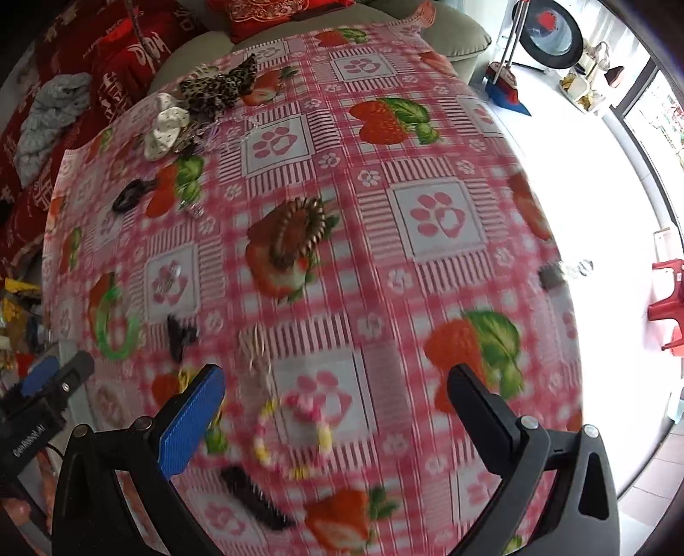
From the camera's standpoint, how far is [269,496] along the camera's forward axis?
0.567 ft

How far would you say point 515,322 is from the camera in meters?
0.18

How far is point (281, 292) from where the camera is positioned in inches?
8.02

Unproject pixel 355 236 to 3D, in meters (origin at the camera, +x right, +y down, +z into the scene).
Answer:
(0.016, -0.044, 0.205)

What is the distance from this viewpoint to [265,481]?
0.18m

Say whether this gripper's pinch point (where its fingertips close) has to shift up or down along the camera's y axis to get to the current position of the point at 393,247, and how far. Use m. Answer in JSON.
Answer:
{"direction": "up", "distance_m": 0.071}

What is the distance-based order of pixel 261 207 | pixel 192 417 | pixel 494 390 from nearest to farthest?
1. pixel 192 417
2. pixel 494 390
3. pixel 261 207

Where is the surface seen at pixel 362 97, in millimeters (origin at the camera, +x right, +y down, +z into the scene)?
(31, -220, 237)

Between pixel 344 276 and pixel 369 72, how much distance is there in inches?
10.77

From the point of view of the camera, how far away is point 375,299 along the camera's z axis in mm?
195

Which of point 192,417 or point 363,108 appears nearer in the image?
point 192,417

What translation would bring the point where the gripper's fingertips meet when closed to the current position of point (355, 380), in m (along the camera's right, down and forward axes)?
(0.013, 0.028, 0.056)

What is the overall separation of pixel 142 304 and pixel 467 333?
0.30 metres

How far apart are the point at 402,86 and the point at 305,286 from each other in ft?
0.87

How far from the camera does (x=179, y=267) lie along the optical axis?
0.723 ft

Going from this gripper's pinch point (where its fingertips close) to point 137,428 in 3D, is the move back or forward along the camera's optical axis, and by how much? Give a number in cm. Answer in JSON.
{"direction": "back", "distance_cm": 6.9}

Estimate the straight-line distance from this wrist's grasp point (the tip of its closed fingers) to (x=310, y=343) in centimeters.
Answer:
6.7

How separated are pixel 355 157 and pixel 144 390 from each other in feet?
1.01

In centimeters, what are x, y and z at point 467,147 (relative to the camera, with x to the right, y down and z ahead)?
(13.4, -14.7, 21.3)

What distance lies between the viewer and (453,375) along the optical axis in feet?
0.33

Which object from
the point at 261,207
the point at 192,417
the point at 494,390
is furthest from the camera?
the point at 261,207

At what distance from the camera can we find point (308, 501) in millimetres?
169

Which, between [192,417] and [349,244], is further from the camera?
[349,244]

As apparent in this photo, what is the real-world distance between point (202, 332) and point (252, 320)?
5.0 centimetres

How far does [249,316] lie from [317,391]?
0.08 m

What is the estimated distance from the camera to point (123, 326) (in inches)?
8.55
